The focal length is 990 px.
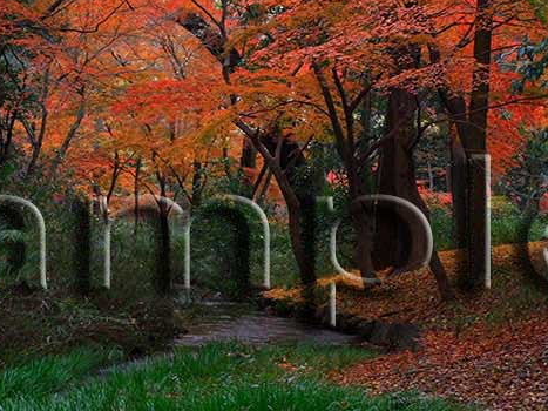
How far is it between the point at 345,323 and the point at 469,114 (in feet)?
16.1

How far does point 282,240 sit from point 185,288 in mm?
6105

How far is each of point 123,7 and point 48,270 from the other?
24.6 feet

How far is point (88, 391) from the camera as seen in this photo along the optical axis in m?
9.79

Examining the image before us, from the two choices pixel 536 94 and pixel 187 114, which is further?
pixel 187 114

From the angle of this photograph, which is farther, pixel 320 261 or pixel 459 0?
pixel 320 261

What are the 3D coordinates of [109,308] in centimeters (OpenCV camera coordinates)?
(-254, 158, 1515)

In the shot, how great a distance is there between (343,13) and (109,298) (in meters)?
5.56

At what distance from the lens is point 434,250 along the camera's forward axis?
1615 cm

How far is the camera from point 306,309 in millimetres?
19513

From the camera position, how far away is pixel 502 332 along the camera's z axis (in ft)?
44.9

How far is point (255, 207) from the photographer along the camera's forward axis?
970 inches

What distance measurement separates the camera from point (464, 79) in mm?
14121

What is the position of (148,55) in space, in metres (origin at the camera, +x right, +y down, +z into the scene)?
(-3.23, -3.83, 25.51)

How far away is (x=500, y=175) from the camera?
60.6 ft

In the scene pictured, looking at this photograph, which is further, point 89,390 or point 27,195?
point 27,195

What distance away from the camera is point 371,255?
19.3 metres

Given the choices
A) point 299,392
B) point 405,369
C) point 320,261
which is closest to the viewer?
point 299,392

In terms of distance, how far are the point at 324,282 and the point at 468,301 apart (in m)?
4.65

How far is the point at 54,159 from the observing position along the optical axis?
22.4m

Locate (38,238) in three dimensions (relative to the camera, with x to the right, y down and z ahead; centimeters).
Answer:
(-341, 49, 1419)

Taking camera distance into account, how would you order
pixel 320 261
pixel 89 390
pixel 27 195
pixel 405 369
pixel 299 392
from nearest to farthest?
pixel 299 392 → pixel 89 390 → pixel 405 369 → pixel 27 195 → pixel 320 261

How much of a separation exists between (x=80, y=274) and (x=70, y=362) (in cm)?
294
